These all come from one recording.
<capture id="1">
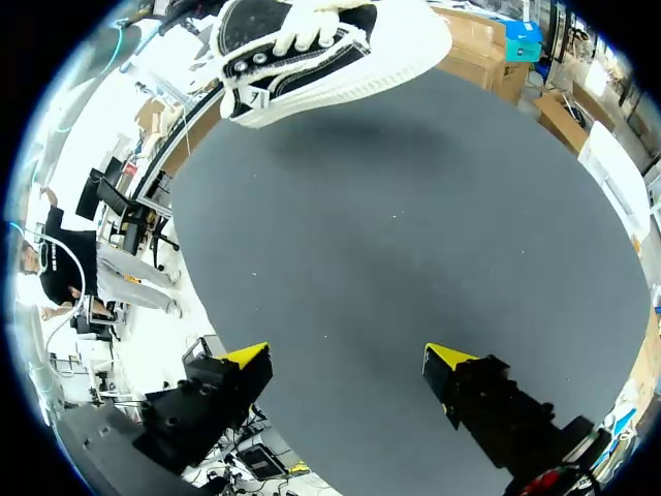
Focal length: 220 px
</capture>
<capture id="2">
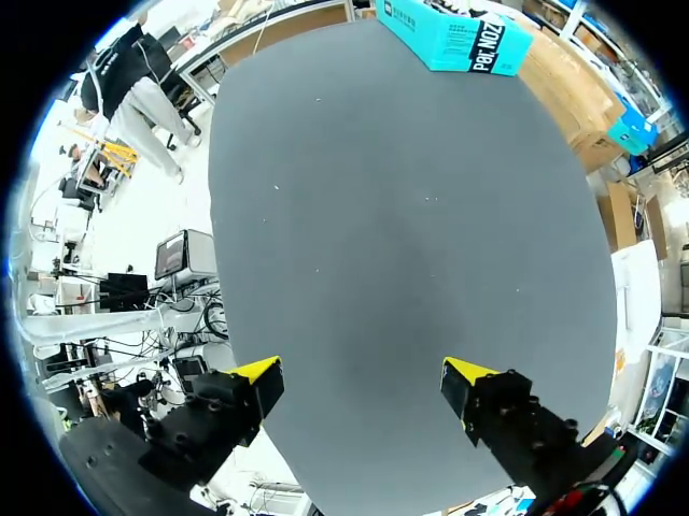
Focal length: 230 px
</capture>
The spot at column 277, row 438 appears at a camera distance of 27.5 cm.
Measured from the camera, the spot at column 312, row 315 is 27.9 cm away.
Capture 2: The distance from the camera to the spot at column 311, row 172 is 29.2 cm.
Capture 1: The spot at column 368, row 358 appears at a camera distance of 23.5 cm.
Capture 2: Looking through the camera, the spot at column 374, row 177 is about 28.1 cm away.
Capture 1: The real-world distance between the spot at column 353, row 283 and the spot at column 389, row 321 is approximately 6.2 cm.
